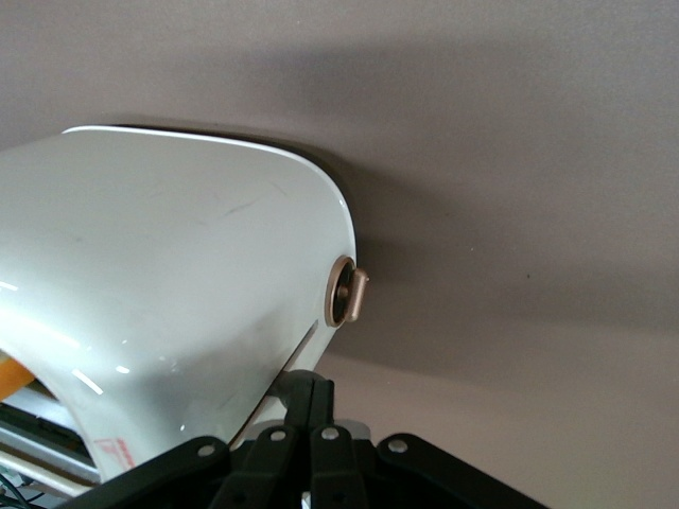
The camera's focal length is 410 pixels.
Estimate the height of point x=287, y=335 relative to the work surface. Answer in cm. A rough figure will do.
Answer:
Its height is 10 cm.
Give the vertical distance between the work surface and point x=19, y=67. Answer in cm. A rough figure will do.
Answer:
Its height is 0 cm.
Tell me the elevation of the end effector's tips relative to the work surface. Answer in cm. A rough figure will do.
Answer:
The drop is 12 cm.
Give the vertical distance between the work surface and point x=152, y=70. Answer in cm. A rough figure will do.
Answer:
Its height is 0 cm.
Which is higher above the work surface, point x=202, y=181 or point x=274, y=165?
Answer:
It's point x=202, y=181.
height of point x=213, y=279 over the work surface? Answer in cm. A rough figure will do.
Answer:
Its height is 12 cm.
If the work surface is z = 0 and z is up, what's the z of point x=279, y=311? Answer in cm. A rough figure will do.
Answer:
Its height is 10 cm.
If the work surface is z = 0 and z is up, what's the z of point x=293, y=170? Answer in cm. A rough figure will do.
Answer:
Its height is 3 cm.
